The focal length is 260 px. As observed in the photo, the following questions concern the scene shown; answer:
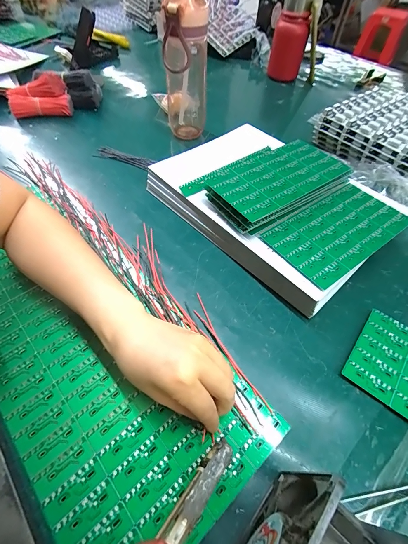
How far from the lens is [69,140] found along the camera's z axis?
53.0 cm

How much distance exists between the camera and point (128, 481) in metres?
0.216

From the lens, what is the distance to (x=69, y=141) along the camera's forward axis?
0.528m

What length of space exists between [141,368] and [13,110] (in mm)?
641

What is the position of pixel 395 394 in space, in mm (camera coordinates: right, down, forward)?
(189, 122, 260)

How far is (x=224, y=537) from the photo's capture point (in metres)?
0.199

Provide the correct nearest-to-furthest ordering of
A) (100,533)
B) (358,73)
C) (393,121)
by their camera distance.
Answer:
1. (100,533)
2. (393,121)
3. (358,73)

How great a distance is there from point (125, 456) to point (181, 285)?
18.5 centimetres

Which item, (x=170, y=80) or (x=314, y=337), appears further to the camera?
(x=170, y=80)

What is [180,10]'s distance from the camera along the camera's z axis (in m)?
0.376

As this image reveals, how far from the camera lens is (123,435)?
0.235m

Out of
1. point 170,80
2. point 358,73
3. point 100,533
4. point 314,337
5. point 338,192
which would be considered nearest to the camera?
point 100,533

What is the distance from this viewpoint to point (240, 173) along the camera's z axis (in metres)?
0.368

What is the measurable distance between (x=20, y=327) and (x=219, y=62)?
0.876 metres

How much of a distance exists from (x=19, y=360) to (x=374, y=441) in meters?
0.355

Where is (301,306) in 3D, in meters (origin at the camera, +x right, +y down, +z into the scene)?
(0.115, 0.040, 0.312)

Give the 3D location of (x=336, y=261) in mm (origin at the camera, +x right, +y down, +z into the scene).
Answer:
(157, -12, 314)

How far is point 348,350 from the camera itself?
0.951 ft

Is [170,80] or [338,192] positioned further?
[170,80]

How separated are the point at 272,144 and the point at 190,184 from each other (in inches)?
7.85

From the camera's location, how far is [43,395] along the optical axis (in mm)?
252

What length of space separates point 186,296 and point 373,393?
22.2 cm

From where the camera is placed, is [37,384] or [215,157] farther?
[215,157]
